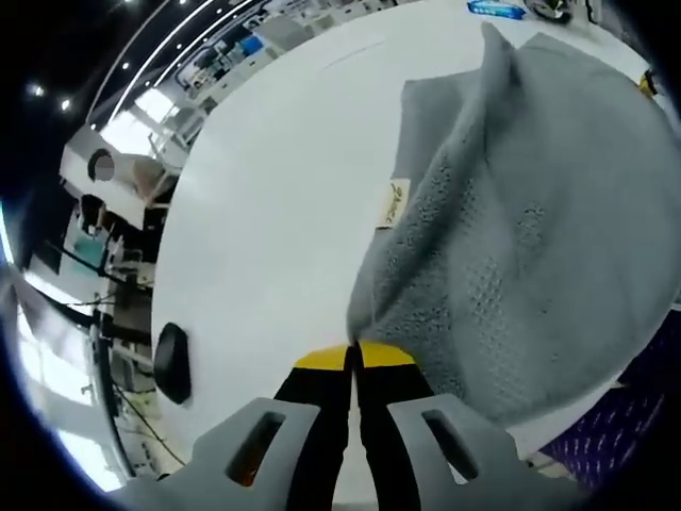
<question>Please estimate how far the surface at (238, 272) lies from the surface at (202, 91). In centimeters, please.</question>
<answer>562.5</answer>
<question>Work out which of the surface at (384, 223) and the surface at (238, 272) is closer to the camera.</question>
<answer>surface at (384, 223)</answer>
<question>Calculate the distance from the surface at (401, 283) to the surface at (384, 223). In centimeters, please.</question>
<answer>4.3</answer>
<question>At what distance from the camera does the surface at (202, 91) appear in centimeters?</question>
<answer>328.8</answer>
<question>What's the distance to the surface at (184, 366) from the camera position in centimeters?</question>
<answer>17.9</answer>
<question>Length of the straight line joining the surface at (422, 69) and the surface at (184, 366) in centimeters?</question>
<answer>46.1</answer>
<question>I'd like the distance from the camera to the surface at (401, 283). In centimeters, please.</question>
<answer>12.5</answer>
